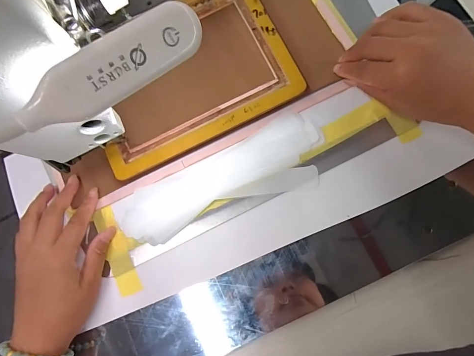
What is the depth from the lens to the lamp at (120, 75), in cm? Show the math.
Edges: (19, 124), (197, 16)
Actual span across the line of sight ≈ 11.3 cm
Apparent span = √((197 − 19)² + (124 − 16)²) = 208 px
Focal length ≈ 290 px
Depth = focal length × actual span ÷ apparent span = 290 × 11.3 ÷ 208 = 15.8 cm
